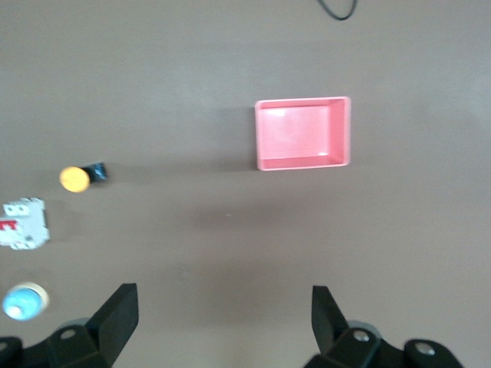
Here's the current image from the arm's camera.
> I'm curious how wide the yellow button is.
Approximately 0.042 metres.
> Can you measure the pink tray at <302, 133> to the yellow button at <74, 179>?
Approximately 0.381 metres.
